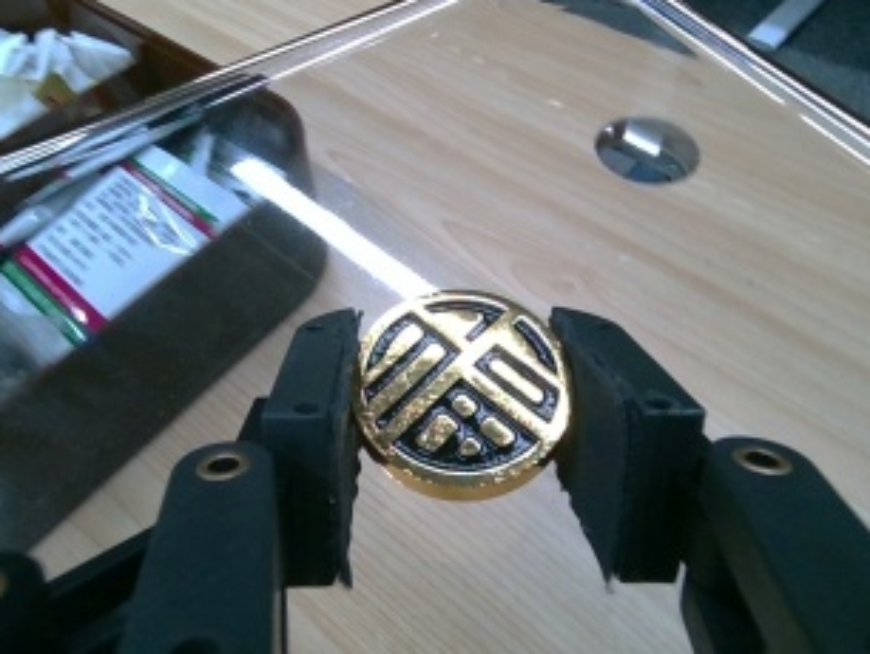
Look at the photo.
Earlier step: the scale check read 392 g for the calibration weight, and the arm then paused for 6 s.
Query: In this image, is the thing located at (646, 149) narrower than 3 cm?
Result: nope
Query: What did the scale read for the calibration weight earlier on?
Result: The scale read 392 g for the calibration weight.
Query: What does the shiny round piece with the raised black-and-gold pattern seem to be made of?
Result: Gold-coloured metal
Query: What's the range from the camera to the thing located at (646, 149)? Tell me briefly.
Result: About 30.6 cm.
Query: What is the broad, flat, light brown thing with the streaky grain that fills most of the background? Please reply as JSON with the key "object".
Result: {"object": "tabletop"}
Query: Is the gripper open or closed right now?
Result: The gripper is partly open, with its two jaws closed on an object held between them.
